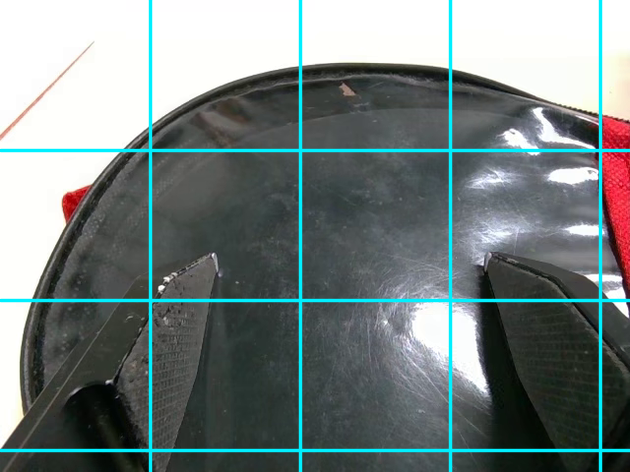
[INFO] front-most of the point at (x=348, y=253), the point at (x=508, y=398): the point at (x=508, y=398)
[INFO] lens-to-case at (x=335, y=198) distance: 0.12 metres
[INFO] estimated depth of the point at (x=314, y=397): 0.09 metres
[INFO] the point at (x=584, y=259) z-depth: 0.10 metres
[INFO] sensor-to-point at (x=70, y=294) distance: 0.10 metres
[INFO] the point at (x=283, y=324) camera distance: 0.10 metres
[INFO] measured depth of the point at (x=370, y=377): 0.09 metres
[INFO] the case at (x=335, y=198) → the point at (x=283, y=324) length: 0.04 metres
